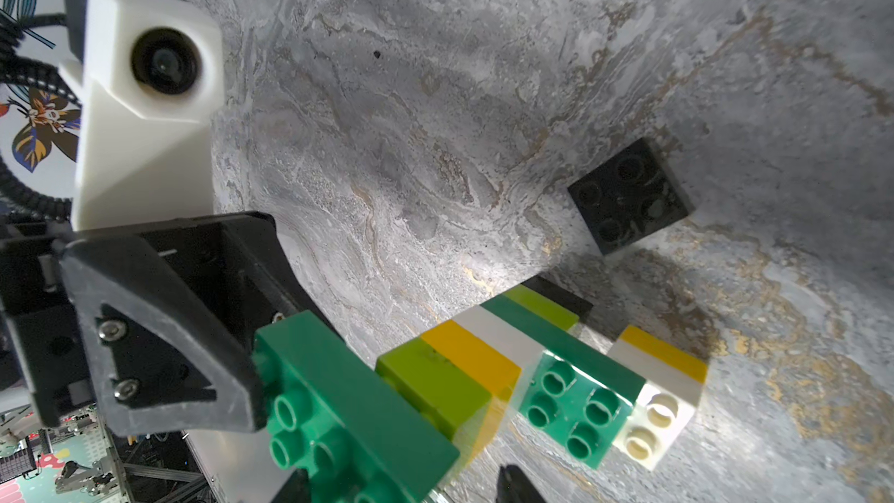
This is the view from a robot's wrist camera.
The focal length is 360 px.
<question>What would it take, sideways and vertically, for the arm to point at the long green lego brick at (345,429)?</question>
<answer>1.7 cm to the left / 1.7 cm up</answer>
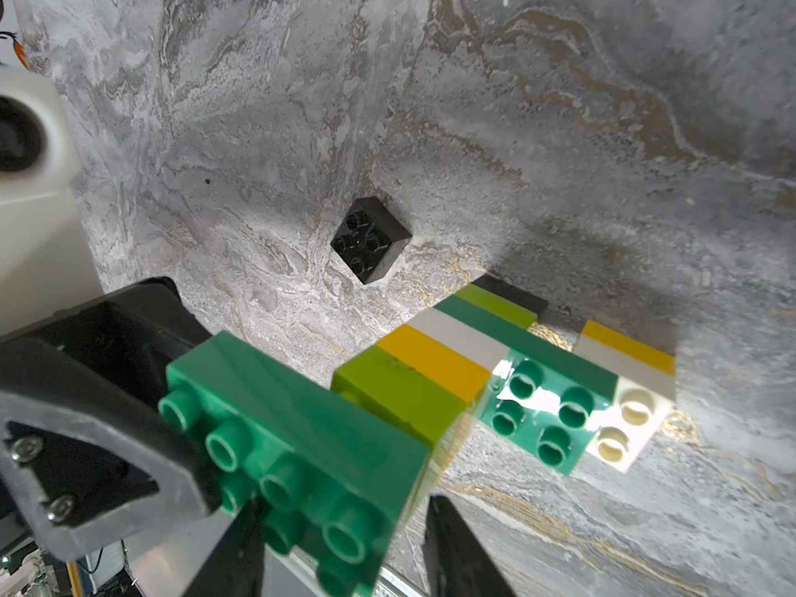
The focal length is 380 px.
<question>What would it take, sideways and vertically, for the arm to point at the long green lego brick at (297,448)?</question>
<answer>1.2 cm to the left / 2.7 cm up</answer>
